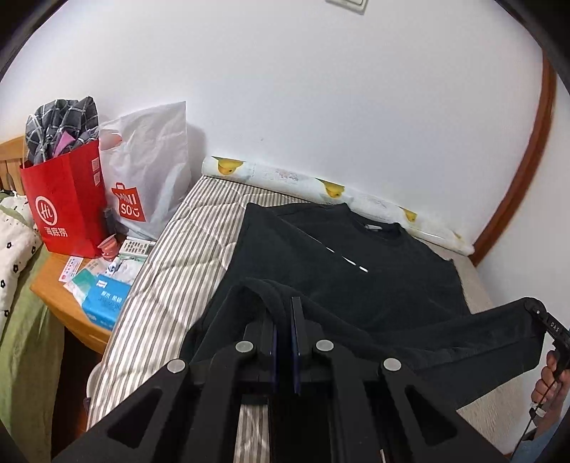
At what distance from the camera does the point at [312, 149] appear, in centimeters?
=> 45.5
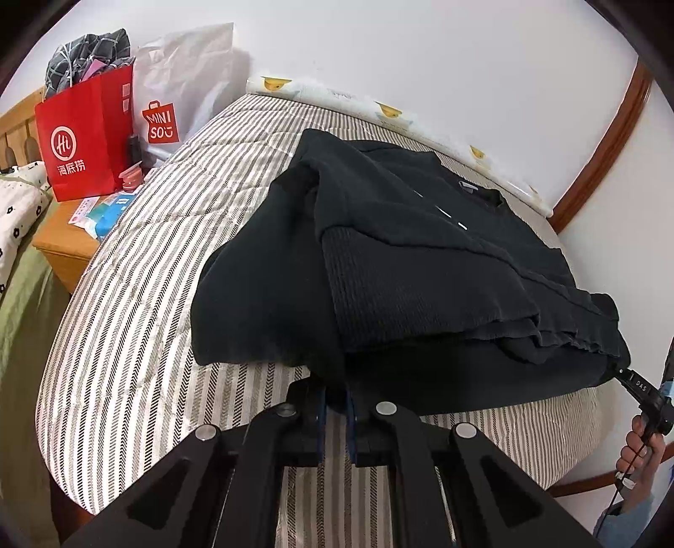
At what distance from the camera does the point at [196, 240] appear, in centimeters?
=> 16.9
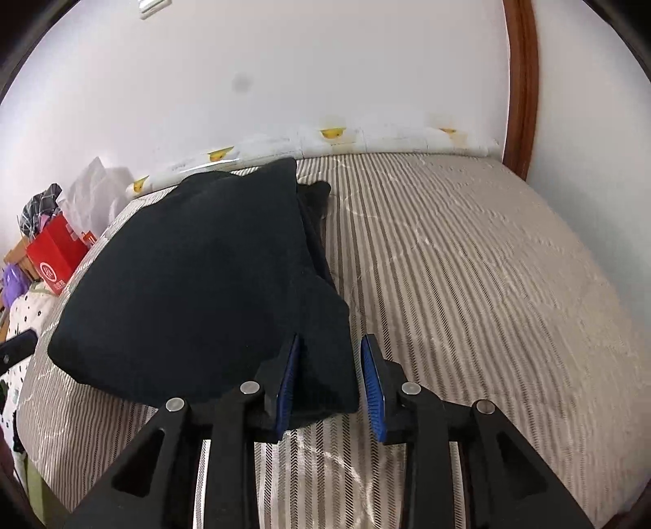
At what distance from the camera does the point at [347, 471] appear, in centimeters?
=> 11.2
